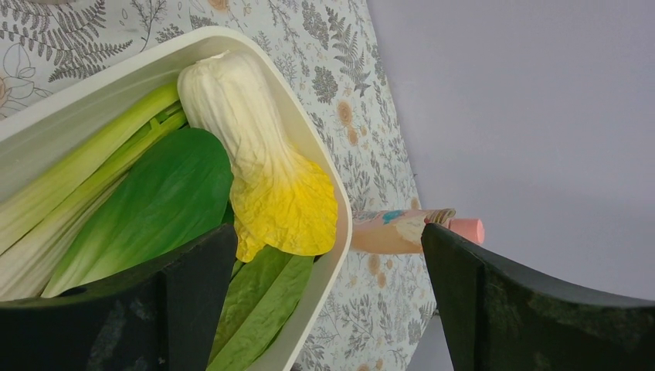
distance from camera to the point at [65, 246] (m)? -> 0.224 m
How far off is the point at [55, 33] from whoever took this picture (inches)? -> 10.1 in
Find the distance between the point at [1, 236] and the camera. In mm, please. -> 200 mm
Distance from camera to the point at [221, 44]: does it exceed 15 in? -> No
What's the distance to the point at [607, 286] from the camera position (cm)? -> 60.3 cm
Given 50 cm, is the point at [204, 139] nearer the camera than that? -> Yes
